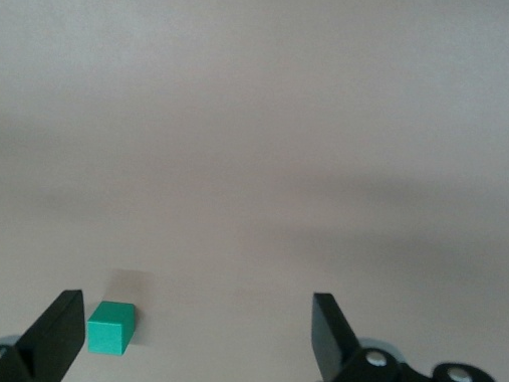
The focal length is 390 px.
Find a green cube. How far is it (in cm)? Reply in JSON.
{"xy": [110, 324], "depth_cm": 51.5}
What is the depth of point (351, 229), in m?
0.52
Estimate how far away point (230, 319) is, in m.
0.56
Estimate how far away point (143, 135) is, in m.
0.51
